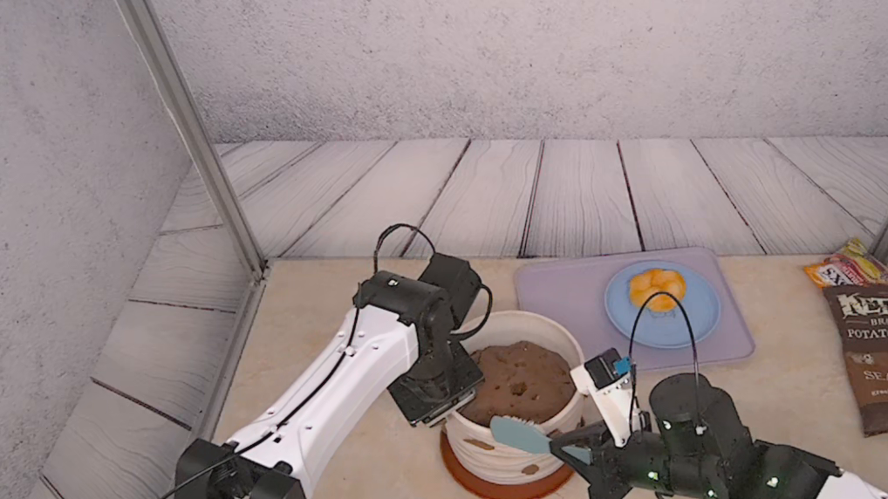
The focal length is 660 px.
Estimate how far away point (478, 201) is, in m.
1.17
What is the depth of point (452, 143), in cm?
108.2
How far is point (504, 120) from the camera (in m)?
1.05
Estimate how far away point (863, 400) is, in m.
1.02
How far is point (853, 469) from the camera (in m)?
0.96
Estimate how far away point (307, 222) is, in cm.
120.6
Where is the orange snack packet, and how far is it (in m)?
(851, 266), 1.173 m
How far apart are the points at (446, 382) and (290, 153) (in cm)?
58.5
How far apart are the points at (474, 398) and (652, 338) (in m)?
0.42
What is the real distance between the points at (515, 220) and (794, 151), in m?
0.49
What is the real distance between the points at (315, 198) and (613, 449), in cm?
77.2
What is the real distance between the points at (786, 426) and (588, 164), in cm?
52.6
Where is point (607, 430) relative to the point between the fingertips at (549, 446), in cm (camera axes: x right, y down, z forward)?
5.5, -3.2, -7.8
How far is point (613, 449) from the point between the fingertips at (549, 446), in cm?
10.4
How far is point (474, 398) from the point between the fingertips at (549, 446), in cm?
10.9
